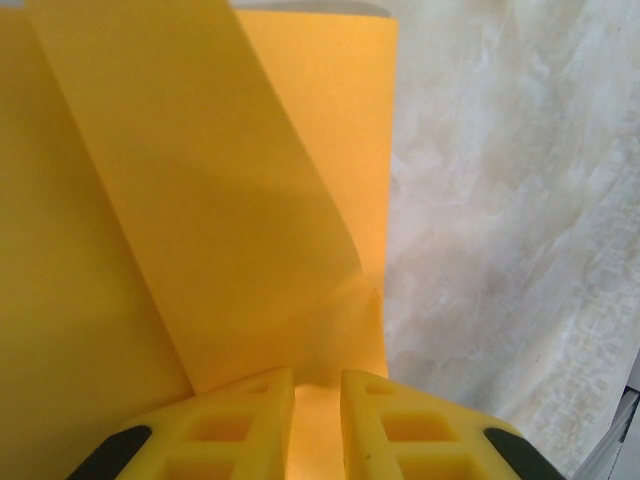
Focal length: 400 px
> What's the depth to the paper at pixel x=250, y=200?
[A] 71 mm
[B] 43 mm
A
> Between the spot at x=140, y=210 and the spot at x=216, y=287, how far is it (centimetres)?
2.0 cm.
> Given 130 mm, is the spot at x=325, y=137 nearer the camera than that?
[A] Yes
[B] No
A
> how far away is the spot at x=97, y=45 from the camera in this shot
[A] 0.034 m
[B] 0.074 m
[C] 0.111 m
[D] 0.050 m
D
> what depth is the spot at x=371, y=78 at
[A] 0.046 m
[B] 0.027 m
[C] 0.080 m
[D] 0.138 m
C
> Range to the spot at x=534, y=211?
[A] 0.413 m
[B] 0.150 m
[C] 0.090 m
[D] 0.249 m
B
